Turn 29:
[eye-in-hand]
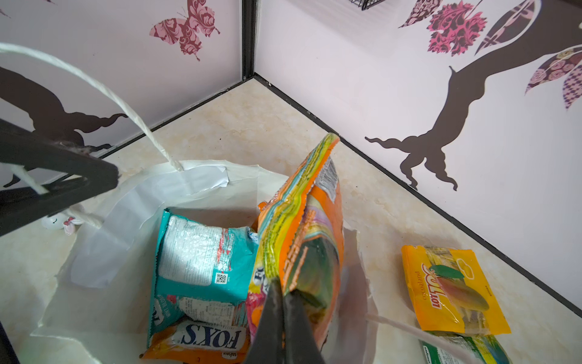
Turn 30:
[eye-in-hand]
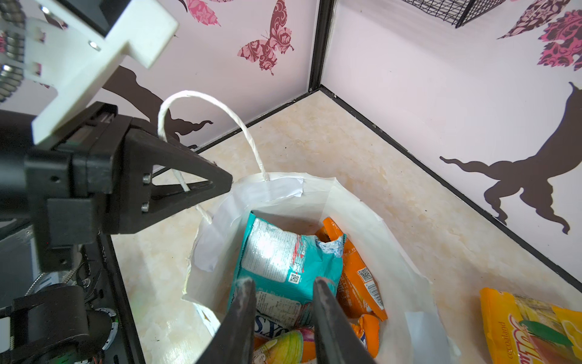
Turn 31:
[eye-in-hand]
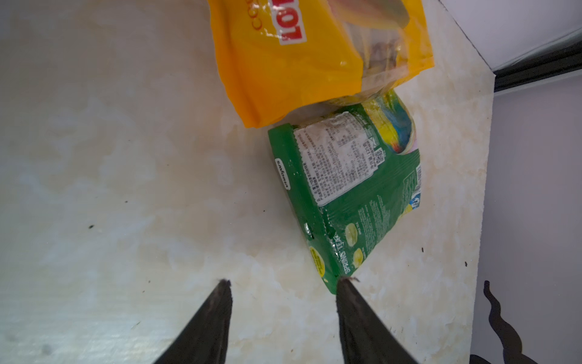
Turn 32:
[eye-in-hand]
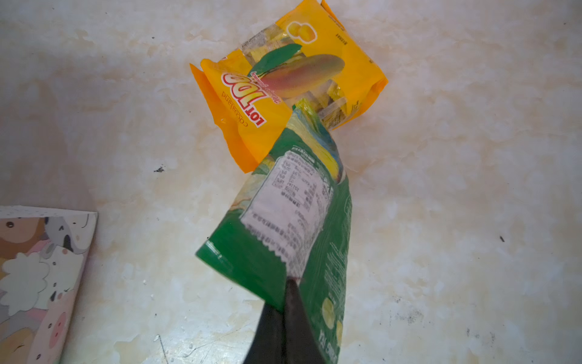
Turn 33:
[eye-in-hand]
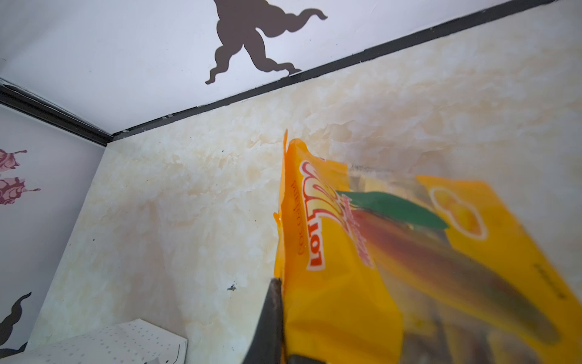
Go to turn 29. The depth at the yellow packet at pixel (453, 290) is 0.364 meters.
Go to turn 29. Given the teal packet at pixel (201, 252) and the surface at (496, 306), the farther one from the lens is the surface at (496, 306).
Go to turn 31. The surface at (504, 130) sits 0.391 meters from the camera.
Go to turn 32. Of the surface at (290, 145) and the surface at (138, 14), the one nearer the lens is the surface at (290, 145).
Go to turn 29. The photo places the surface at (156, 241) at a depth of 0.211 meters.
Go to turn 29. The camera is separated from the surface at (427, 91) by 0.451 meters.
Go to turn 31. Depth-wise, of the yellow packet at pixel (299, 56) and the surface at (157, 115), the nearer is the yellow packet at pixel (299, 56).
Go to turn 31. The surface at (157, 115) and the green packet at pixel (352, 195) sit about 0.146 meters from each other.
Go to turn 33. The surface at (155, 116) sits 0.530 meters from the camera.
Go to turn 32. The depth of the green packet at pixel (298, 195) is 0.100 meters.
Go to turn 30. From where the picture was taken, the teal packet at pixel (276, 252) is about 0.243 meters away.
